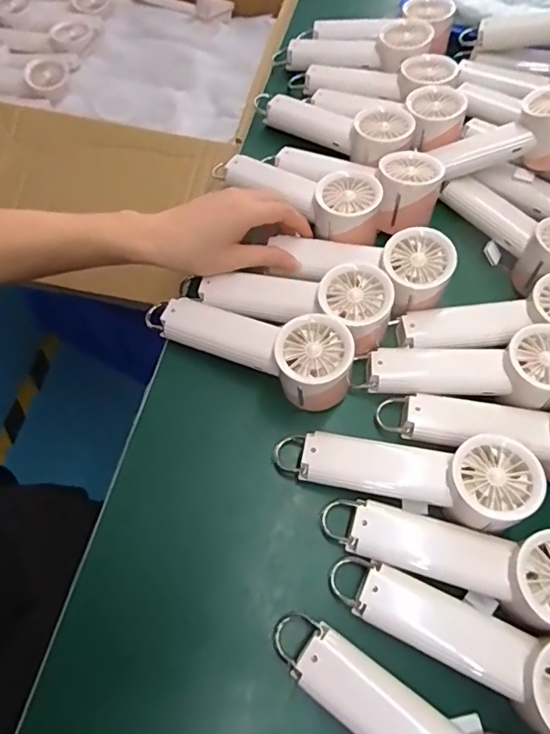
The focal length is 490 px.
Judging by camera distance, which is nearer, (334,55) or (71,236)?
(71,236)

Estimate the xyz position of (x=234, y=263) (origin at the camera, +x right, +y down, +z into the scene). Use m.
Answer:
(-0.037, -0.093, 0.446)

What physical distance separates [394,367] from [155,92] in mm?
602

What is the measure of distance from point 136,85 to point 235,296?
0.521m

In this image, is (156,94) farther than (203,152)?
Yes

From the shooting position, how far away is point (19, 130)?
60.3 centimetres

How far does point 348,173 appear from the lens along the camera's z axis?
48.3 centimetres

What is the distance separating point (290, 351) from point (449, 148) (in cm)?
30.8

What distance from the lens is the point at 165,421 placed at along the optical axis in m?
0.460

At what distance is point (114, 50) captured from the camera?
0.802m

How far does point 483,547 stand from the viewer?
14.05 inches

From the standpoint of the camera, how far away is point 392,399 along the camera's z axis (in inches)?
17.12

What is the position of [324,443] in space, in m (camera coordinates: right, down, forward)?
(0.039, 0.061, 0.393)

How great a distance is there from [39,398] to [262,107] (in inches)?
33.89

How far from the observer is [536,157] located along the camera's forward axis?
0.502 m

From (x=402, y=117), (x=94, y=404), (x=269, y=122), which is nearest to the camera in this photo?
(x=402, y=117)

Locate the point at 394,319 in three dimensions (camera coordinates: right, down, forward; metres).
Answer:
(0.112, -0.044, 0.464)

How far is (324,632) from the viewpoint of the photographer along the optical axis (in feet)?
1.112

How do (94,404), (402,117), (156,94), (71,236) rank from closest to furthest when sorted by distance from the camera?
1. (71,236)
2. (402,117)
3. (156,94)
4. (94,404)

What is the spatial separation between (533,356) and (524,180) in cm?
22.7

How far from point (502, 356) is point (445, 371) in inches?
1.96

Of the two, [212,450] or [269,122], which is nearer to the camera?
[212,450]

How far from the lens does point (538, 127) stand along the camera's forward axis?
0.484m
